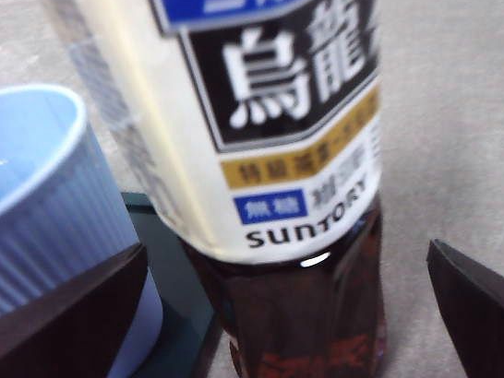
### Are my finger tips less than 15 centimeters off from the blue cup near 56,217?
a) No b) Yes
b

